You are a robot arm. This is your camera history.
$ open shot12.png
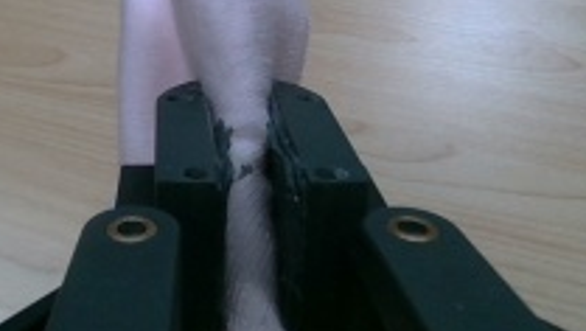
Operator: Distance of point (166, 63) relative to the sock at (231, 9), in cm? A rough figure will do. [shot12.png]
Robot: 2 cm
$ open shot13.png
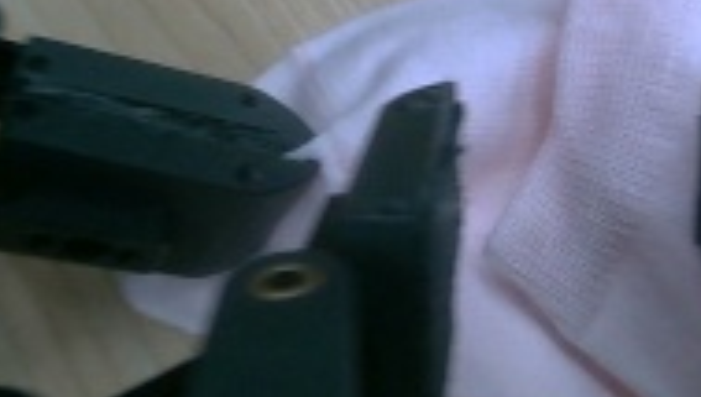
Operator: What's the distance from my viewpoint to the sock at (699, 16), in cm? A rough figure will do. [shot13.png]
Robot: 10 cm
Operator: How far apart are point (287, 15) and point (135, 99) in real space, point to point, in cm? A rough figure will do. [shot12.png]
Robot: 4 cm
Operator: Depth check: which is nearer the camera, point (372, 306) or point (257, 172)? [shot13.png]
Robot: Point (372, 306)
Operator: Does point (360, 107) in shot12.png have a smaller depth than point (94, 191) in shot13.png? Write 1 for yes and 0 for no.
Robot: 0
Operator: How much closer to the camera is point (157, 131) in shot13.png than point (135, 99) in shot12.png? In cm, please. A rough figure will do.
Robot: 2 cm
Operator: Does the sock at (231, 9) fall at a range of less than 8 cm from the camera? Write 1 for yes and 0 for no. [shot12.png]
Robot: 0
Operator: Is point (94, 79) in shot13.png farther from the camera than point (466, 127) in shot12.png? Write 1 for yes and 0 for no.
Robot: 0
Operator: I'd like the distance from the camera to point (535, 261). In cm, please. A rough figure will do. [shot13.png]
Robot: 12 cm
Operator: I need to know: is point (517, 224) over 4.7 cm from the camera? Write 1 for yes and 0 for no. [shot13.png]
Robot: 1
